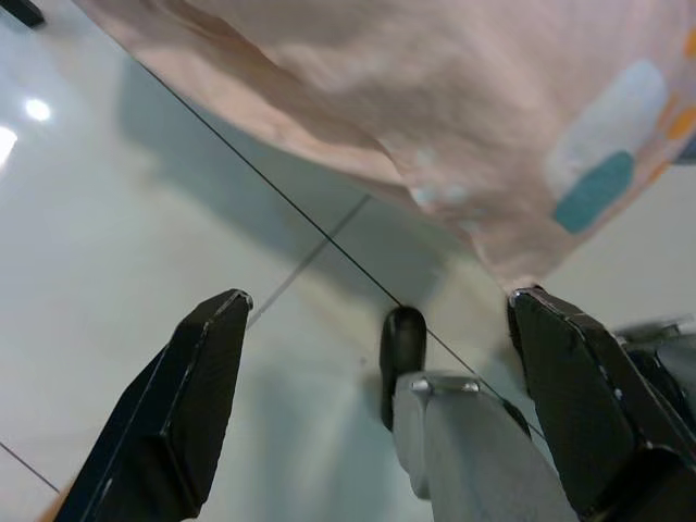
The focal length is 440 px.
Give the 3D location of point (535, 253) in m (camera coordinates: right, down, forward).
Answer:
(0.127, -0.005, 0.306)

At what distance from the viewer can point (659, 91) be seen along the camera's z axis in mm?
216

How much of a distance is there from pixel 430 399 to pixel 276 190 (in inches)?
14.85

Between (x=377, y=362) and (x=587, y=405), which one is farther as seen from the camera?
(x=377, y=362)

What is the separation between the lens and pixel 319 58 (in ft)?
0.83

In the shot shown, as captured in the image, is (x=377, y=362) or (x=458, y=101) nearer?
(x=458, y=101)

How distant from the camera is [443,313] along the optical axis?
67.3cm

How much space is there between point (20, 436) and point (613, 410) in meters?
0.80

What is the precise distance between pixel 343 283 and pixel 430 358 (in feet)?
0.57

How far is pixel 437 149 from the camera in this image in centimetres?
26.0

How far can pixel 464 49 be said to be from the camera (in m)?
0.20

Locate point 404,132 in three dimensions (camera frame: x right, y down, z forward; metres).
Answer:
(0.031, -0.078, 0.267)

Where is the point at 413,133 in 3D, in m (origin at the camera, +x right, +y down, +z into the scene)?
(0.036, -0.076, 0.262)

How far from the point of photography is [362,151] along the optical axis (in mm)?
306

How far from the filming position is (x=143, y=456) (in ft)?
0.22

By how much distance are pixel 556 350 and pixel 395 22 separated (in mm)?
180

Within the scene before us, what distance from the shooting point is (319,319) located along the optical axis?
0.66 meters

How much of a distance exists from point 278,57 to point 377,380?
50.4 cm

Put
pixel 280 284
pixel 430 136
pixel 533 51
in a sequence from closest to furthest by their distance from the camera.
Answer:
pixel 533 51 → pixel 430 136 → pixel 280 284

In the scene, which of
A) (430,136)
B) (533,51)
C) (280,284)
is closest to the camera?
(533,51)

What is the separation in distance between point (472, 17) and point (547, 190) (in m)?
0.10

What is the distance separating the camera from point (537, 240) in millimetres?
292

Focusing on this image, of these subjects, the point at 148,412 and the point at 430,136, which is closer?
the point at 148,412
